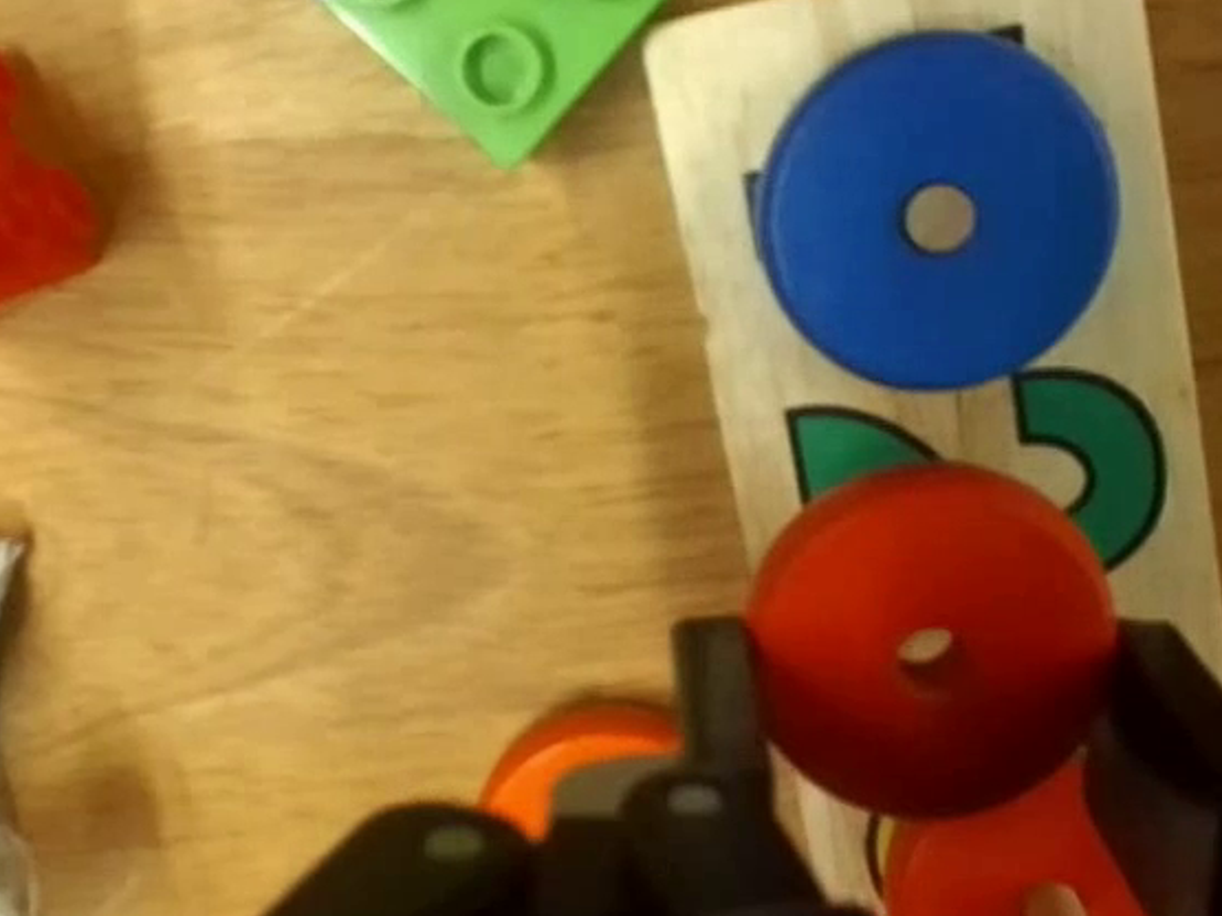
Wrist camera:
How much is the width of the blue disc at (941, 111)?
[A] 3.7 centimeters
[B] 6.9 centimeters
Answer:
A
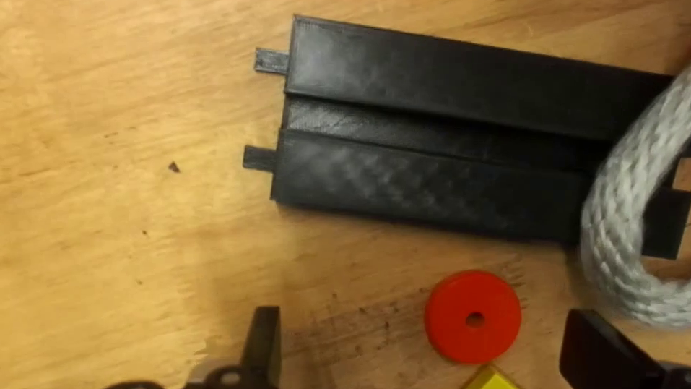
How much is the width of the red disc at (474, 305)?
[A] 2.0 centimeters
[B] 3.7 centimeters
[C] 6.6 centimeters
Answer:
B
